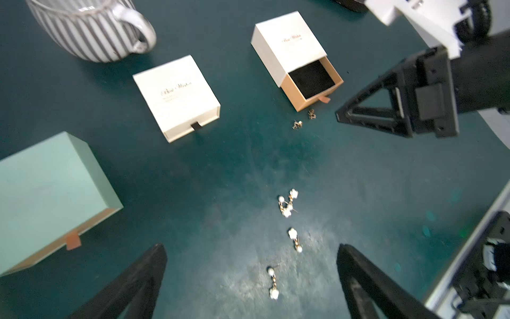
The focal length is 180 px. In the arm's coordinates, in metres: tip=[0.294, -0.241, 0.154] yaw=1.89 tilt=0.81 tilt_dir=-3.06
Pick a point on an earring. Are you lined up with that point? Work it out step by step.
Earring: at (293, 234)
Spot straight below the gripper: (227, 233)
Gap right in the image ≈ 0.090 m
Gap up in the image ≈ -0.004 m
Image right, in the arm's axes = (cos(yaw), sin(yaw)) = (cos(1.89), sin(1.89)) = (-0.314, 0.949)
Image up, in the arm's axes = (-sin(yaw), cos(yaw)) = (-0.949, -0.314)
Move = gap right · image right + gap up · image up = 0.090 · (-0.314, 0.949) + (-0.004) · (-0.949, -0.314) = (-0.024, 0.087) m
Target = tip + move = (0.294, -0.241) + (-0.024, 0.087) = (0.270, -0.154) m
Distance to move = √((-0.024)² + 0.087²) = 0.090 m
Lined up (within 0.02 m)? 0.090 ≥ 0.02, so no
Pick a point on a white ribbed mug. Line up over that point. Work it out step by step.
White ribbed mug: at (96, 28)
Spot straight below the gripper: (227, 233)
Gap right in the image ≈ -0.155 m
Gap up in the image ≈ 0.200 m
Image right, in the arm's axes = (cos(yaw), sin(yaw)) = (cos(1.89), sin(1.89)) = (-0.314, 0.949)
Image up, in the arm's axes = (-sin(yaw), cos(yaw)) = (-0.949, -0.314)
Move = gap right · image right + gap up · image up = -0.155 · (-0.314, 0.949) + 0.200 · (-0.949, -0.314) = (-0.141, -0.210) m
Target = tip + move = (0.294, -0.241) + (-0.141, -0.210) = (0.153, -0.451) m
Distance to move = √((-0.141)² + (-0.210)²) = 0.253 m
Lined up to begin with (within 0.02 m)? 0.253 ≥ 0.02, so no
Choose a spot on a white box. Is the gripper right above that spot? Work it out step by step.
White box: at (183, 103)
Spot straight below the gripper: (227, 233)
Gap right in the image ≈ -0.063 m
Gap up in the image ≈ 0.142 m
Image right, in the arm's axes = (cos(yaw), sin(yaw)) = (cos(1.89), sin(1.89)) = (-0.314, 0.949)
Image up, in the arm's axes = (-sin(yaw), cos(yaw)) = (-0.949, -0.314)
Move = gap right · image right + gap up · image up = -0.063 · (-0.314, 0.949) + 0.142 · (-0.949, -0.314) = (-0.115, -0.104) m
Target = tip + move = (0.294, -0.241) + (-0.115, -0.104) = (0.179, -0.345) m
Distance to move = √((-0.115)² + (-0.104)²) = 0.155 m
Lined up (within 0.02 m)? 0.155 ≥ 0.02, so no
